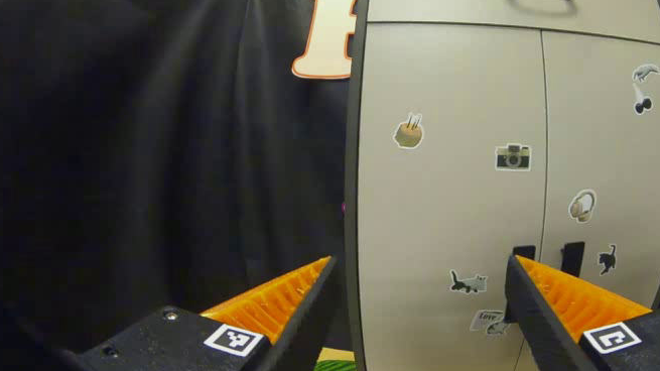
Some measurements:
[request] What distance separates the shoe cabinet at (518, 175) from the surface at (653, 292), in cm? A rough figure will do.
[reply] About 37 cm.
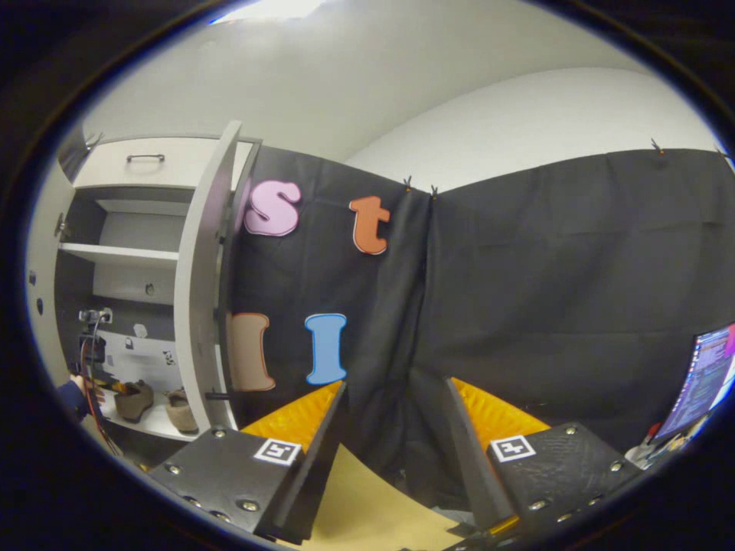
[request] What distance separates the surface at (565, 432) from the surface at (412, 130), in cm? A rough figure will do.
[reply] About 261 cm.
